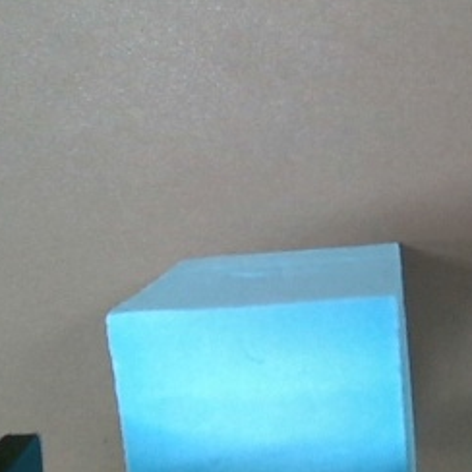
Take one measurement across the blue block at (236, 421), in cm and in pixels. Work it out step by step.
True size ~ 5.8 cm
Edge pixels: (122, 431), (411, 408)
Size in pixels = sqrt((411 - 122)**2 + (431 - 408)**2) = 290 px
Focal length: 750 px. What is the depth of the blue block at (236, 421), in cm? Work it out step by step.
Distance from the camera = focal length * true size / size in pixels = 750 * 5.8 / 290 = 15.0 cm
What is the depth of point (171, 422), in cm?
14.8
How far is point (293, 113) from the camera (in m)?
0.208
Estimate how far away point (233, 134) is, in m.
0.210
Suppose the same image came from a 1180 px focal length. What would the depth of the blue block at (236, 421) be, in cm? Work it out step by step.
Distance from the camera = focal length * true size / size in pixels = 1180 * 5.8 / 290 = 23.6 cm
